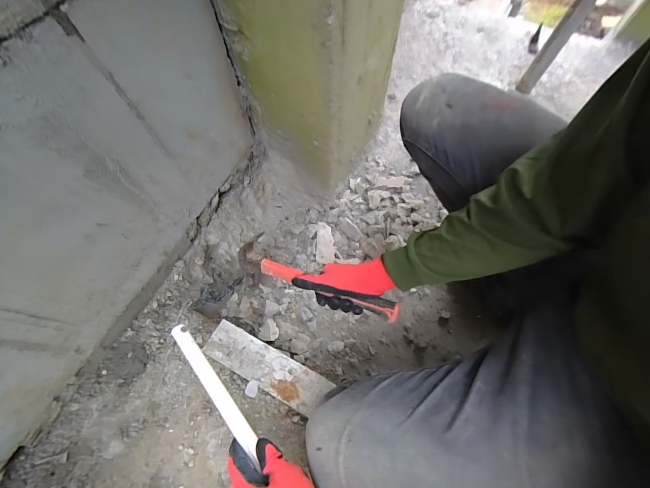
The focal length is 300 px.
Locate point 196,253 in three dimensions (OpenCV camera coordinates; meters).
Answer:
(-0.261, 0.020, 0.613)

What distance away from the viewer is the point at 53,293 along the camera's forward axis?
393 millimetres

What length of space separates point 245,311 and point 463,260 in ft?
1.53

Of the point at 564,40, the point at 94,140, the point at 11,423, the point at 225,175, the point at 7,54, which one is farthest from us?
the point at 564,40

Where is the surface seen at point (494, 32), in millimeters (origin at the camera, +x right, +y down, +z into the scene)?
(624, -779, 1113)

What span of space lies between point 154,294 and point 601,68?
1.48 m

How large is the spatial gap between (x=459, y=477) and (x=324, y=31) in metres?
0.52

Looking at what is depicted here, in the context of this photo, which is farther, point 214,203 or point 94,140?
point 214,203

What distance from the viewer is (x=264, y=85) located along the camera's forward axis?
52.2 cm

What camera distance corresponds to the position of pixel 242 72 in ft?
1.73

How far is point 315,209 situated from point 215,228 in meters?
0.24

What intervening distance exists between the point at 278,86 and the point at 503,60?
37.82 inches

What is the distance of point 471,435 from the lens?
304 millimetres

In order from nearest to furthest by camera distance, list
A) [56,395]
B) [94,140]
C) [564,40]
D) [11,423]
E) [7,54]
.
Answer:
[7,54]
[94,140]
[11,423]
[56,395]
[564,40]

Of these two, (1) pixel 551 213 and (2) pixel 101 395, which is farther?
(2) pixel 101 395

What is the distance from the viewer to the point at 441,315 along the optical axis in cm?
68.0

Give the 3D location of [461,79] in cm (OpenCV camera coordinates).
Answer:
(19.2, -23.1, 42.5)

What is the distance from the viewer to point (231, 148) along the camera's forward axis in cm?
59.9

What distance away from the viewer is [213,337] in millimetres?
522

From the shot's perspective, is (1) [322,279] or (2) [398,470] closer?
(2) [398,470]

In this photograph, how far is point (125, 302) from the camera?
0.51 m

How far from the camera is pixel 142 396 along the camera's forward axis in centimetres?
48.6

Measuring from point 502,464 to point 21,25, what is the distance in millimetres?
590
